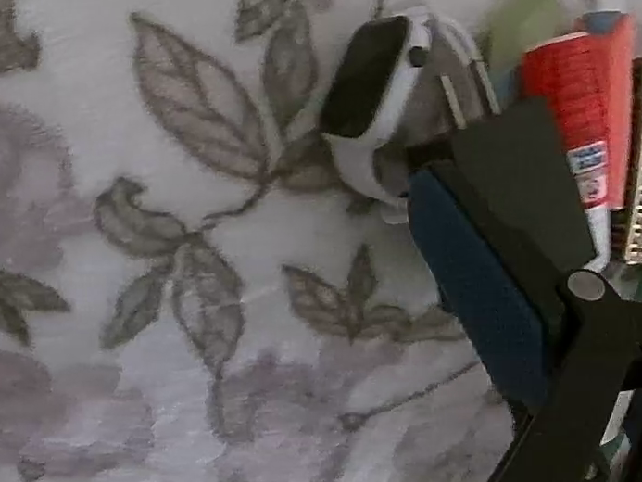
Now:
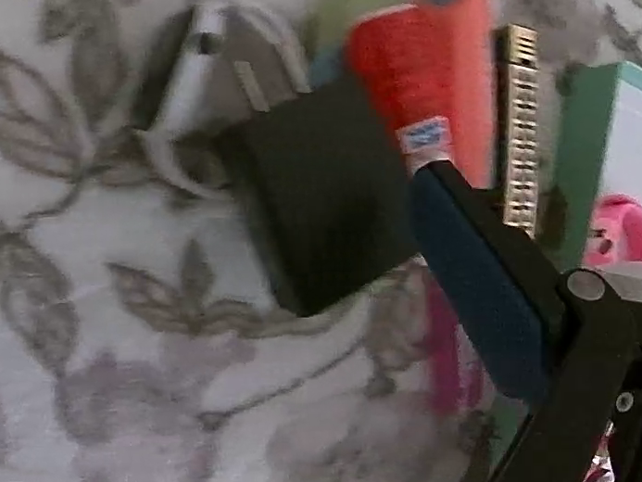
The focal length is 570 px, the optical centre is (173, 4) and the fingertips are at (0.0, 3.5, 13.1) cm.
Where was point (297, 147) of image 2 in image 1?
[485, 162]
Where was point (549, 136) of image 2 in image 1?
out of view
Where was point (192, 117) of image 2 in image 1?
[396, 126]
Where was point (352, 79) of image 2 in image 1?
[535, 100]
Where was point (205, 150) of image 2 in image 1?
[397, 160]
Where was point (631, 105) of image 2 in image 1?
out of view
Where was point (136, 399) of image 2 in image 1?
[290, 399]
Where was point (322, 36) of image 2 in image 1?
[494, 55]
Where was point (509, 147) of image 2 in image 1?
[638, 174]
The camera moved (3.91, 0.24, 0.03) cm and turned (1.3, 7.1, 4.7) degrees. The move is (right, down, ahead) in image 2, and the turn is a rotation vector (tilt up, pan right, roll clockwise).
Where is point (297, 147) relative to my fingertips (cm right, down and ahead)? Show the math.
In image 1: (485, 162)
Lens distortion: too large to triangulate
Estimated depth ≈ 13.0 cm
Right of the camera ≈ 2.9 cm
Down from the camera ≈ 3.4 cm
Offset = (right, down, depth) - fingertips = (2.9, 3.4, 13.0) - (0.0, 3.5, 13.1) = (2.9, -0.1, -0.1) cm
Between the fingers? maybe
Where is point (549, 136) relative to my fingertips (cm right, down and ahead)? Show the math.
In image 1: out of view, so can't triangulate
Estimated depth ≈ 19.6 cm
Right of the camera ≈ 15.7 cm
Down from the camera ≈ 5.5 cm
Offset = (right, down, depth) - fingertips = (15.7, 5.5, 19.6) - (0.0, 3.5, 13.1) = (15.7, 2.0, 6.5) cm
Between the fingers? no
